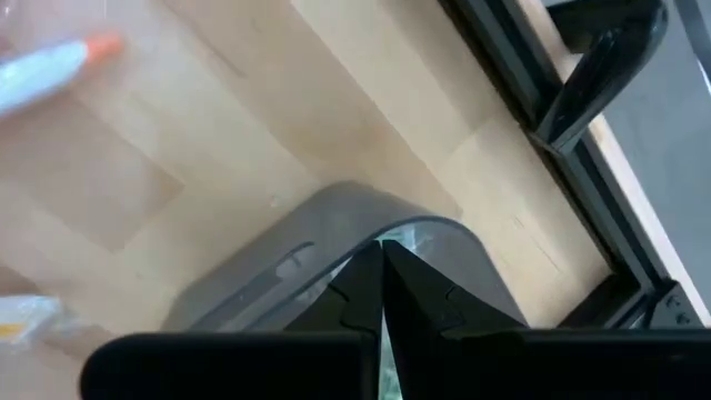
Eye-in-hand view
**Distance of the bin at pixel 332,222 from the lens? In centimetres, please. Leave out the unit.**
17.1

**Distance of the point at 604,315 from the lens? In centimetres, please. Leave out the unit.**
22.6

**Distance of the point at 538,45 from the lens? In centimetres, please. Leave out the unit.**
16.4

**Distance of the point at 606,162 from the lens? In centimetres, please. Leave out the unit.**
19.0

**Distance of the point at 371,256 from the lens? In centimetres, please. Leave out the unit.**
9.2

**Distance of the point at 469,179 from the lens? In centimetres, please. Leave out the unit.**
19.2

